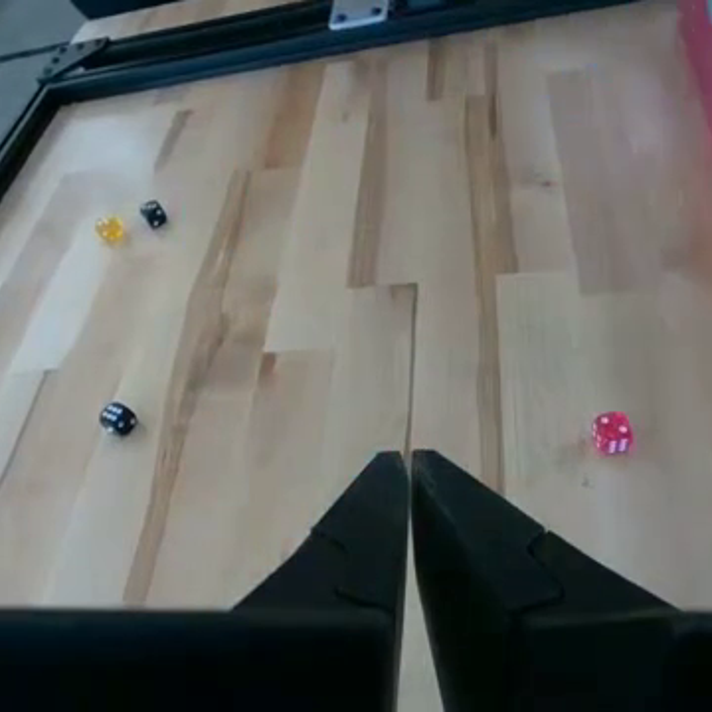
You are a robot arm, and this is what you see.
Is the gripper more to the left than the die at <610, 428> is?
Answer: yes
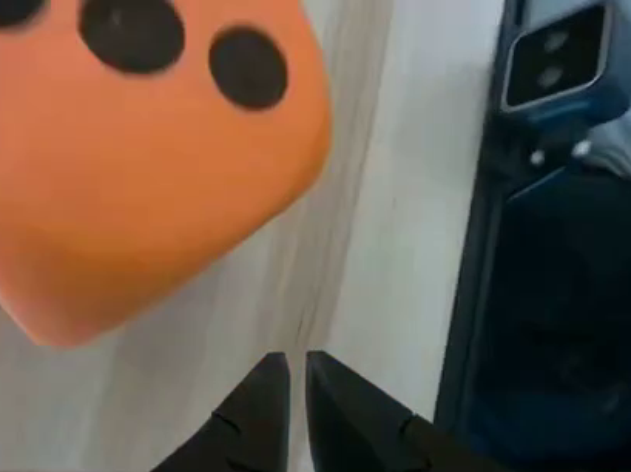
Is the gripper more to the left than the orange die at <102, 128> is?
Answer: no
